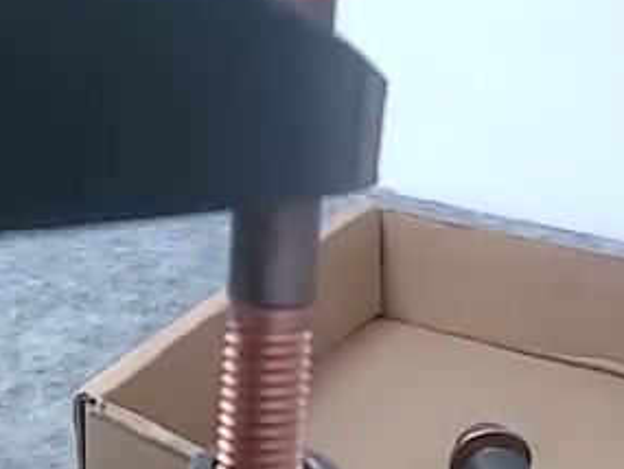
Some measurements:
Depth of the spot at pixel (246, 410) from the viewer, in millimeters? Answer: 113 millimeters.
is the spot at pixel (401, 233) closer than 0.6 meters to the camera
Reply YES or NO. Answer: YES.
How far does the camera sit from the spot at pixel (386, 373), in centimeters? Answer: 31.1 centimeters.
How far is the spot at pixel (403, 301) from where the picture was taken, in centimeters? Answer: 34.3 centimeters.
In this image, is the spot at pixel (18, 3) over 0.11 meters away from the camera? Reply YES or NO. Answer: NO.
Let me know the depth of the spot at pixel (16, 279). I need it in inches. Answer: 13.7 inches.
